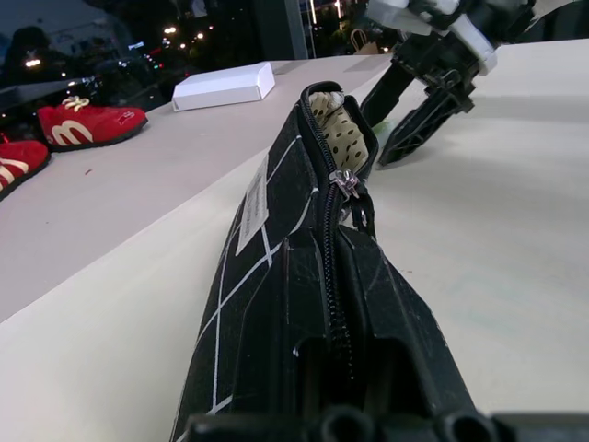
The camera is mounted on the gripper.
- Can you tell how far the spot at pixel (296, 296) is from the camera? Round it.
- The depth is 0.06 m.
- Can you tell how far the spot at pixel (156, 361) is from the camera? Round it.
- The depth is 0.19 m.
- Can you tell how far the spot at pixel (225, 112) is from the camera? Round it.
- The depth is 0.58 m.
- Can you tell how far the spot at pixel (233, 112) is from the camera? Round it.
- The depth is 0.57 m.
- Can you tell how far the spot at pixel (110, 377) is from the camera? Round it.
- The depth is 0.19 m.
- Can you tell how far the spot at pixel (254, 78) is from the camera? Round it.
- The depth is 0.59 m.
